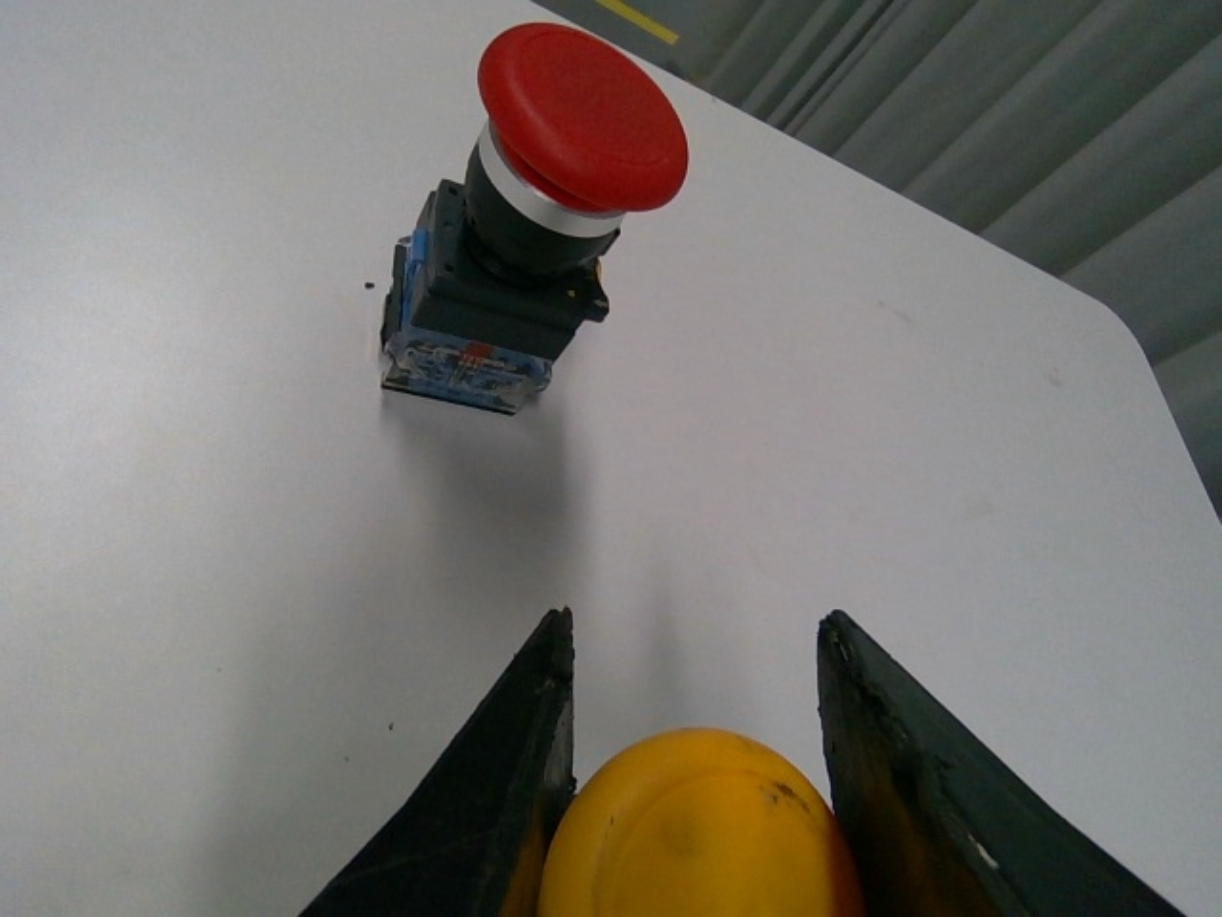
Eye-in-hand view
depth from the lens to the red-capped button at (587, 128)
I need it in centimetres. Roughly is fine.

12 centimetres

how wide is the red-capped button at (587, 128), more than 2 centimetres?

yes

